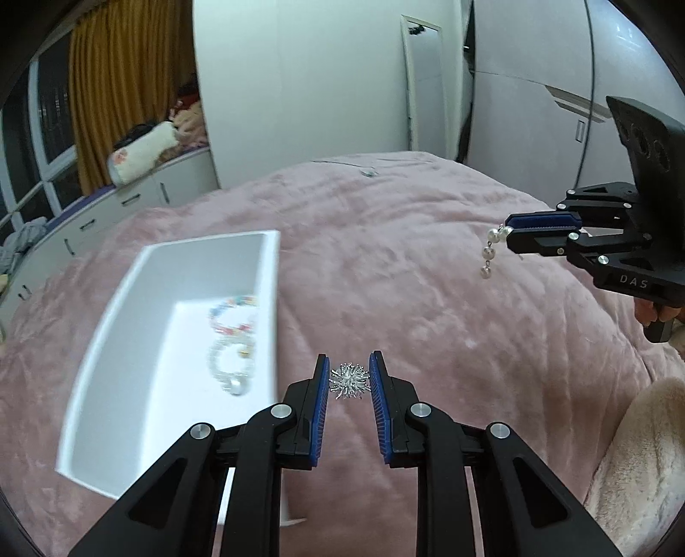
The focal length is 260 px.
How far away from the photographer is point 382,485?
0.186 m

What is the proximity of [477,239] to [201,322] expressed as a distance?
48.0cm

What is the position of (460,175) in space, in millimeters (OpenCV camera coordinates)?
(337, -354, 661)

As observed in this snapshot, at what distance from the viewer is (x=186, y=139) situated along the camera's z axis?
1091 millimetres

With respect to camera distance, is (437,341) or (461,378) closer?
(461,378)

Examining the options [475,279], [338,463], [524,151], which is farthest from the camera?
[524,151]

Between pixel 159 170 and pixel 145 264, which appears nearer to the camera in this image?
pixel 145 264

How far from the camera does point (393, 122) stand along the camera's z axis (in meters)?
1.369

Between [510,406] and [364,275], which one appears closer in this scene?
[510,406]

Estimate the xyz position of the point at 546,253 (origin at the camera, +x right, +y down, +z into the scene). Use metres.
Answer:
(0.127, -0.027, 0.130)

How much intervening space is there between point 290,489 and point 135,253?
0.483 meters

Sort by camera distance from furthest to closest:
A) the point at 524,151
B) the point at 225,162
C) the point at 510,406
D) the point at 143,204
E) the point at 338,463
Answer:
the point at 524,151 > the point at 143,204 > the point at 225,162 > the point at 510,406 > the point at 338,463

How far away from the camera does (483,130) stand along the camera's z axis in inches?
57.49

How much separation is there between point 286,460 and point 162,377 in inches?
10.72

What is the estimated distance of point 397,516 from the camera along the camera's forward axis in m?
0.163

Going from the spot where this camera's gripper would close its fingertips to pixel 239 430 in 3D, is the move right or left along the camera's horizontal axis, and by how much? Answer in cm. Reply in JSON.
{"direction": "left", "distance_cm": 3.4}

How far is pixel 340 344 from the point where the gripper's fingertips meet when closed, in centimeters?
16.9

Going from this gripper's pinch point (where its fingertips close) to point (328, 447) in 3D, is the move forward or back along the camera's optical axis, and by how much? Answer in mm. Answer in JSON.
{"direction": "forward", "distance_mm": 81}

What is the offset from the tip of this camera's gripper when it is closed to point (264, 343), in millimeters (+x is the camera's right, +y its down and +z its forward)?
(-56, -1, 46)

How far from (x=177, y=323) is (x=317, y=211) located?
0.350m

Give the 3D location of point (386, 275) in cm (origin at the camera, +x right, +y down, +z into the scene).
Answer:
(6.0, -3.0, 38.3)

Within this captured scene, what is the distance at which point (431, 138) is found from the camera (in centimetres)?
155.9

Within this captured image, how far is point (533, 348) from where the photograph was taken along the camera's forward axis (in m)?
0.280

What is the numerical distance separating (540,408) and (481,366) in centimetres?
9.9

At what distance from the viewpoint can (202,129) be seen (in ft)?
3.648

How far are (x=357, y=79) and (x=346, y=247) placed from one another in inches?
50.42

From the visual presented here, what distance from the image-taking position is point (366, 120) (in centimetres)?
127.6
